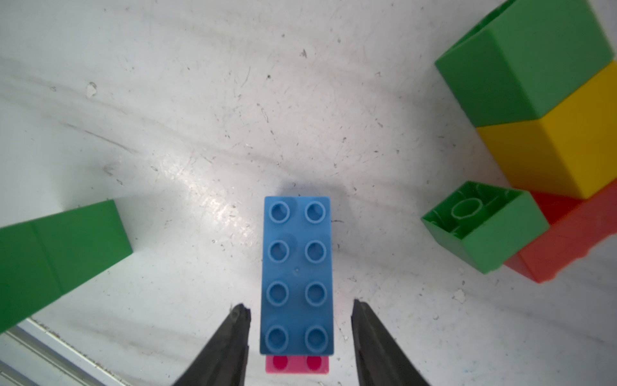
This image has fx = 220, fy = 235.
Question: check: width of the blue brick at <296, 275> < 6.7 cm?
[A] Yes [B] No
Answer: A

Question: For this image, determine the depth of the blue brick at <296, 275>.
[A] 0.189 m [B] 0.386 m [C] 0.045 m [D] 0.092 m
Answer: D

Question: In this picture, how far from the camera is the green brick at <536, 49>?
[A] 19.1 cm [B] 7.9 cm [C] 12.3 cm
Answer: B

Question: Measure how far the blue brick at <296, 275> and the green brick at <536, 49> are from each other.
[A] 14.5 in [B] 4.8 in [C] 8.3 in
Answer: B

